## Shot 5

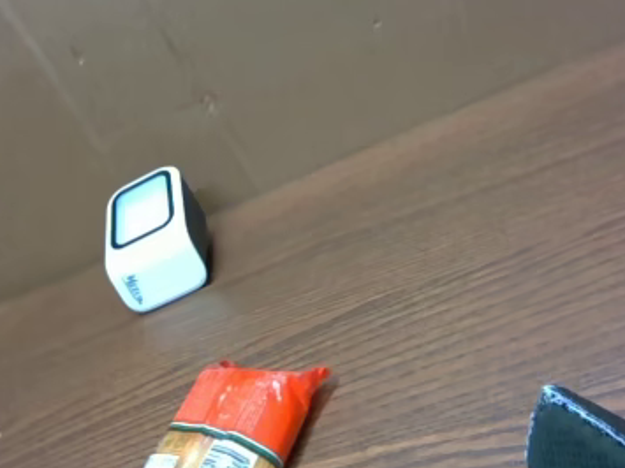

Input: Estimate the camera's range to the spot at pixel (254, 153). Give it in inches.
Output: about 25 inches
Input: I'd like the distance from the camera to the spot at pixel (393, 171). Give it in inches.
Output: about 22 inches
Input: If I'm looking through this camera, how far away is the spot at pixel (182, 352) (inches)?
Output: about 18 inches
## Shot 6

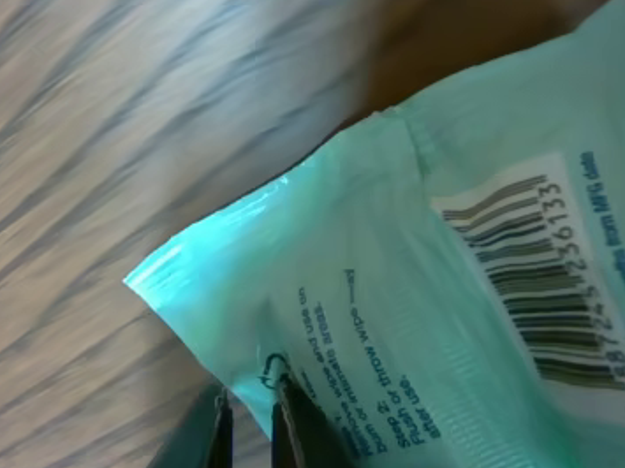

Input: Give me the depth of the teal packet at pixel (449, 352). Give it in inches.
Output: about 3 inches
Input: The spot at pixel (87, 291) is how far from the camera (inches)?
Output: about 4 inches
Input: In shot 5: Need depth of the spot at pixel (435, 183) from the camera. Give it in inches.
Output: about 20 inches
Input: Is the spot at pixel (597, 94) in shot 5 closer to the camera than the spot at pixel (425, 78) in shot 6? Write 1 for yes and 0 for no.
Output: 0
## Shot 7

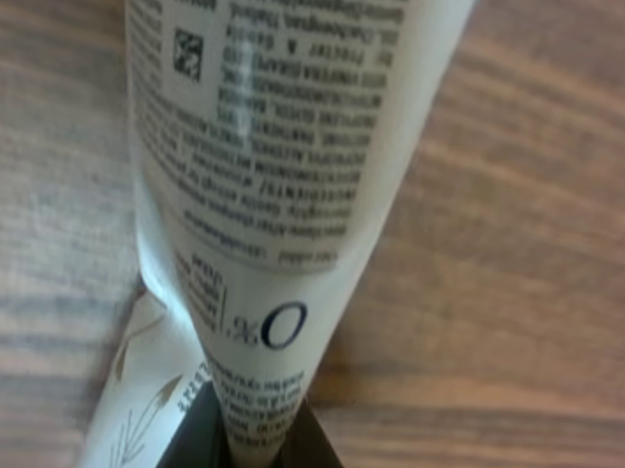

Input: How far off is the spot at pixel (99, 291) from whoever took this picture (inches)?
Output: about 5 inches
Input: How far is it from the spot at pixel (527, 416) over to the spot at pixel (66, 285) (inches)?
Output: about 5 inches
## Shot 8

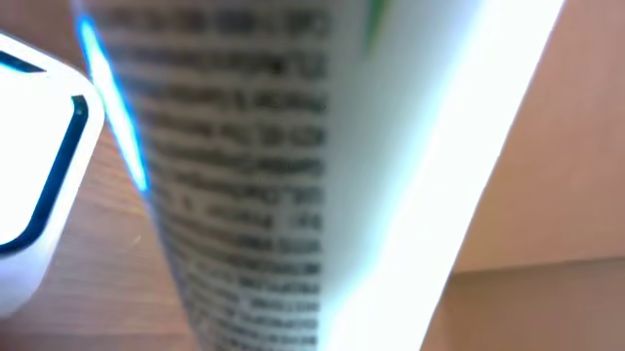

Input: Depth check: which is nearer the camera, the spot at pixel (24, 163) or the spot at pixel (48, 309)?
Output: the spot at pixel (24, 163)
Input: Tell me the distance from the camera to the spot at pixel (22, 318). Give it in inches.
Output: about 7 inches
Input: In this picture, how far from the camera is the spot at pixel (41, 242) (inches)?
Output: about 6 inches
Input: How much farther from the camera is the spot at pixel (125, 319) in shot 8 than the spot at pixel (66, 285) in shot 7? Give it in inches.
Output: 4 inches
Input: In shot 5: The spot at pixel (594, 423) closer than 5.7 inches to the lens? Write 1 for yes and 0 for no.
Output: 1
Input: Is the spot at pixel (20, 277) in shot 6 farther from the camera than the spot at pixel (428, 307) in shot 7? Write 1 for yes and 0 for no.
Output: 0
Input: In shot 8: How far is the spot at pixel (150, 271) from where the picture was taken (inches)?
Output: about 9 inches
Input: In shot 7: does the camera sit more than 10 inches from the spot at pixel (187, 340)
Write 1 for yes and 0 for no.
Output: 0
